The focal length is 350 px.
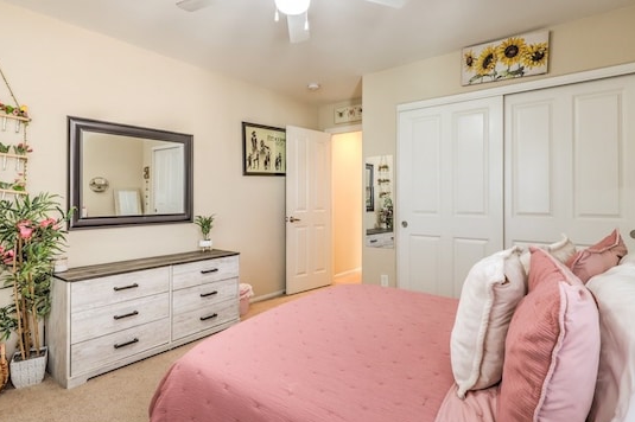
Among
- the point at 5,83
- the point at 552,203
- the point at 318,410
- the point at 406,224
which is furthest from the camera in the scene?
the point at 406,224

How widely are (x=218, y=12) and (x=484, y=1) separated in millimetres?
1820

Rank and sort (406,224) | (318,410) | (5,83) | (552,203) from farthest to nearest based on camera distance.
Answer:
(406,224) > (552,203) > (5,83) > (318,410)

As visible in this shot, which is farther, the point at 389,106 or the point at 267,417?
the point at 389,106

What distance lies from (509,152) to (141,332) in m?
3.24

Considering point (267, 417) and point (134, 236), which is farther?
point (134, 236)

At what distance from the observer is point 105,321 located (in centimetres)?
241

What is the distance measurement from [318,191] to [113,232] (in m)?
2.42

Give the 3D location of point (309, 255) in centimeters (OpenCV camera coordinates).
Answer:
(-10, 55, 449)

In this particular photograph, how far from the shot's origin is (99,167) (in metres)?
2.81

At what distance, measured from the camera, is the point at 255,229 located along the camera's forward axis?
13.4 ft

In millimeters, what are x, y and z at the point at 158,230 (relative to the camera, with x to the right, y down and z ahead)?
(-1432, 172, 3202)

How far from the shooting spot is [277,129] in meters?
4.26

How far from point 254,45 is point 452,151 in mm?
2012

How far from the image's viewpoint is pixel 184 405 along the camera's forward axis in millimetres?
1228

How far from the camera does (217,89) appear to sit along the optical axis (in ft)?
12.0

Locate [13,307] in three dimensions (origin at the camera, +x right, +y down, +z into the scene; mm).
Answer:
(-2025, 641, 2391)

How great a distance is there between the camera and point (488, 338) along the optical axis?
1.05m

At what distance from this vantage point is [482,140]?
3110 mm

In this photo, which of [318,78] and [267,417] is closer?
[267,417]

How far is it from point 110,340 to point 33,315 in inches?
20.2

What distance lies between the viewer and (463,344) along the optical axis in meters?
1.09

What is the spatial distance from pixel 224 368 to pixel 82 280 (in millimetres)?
1587
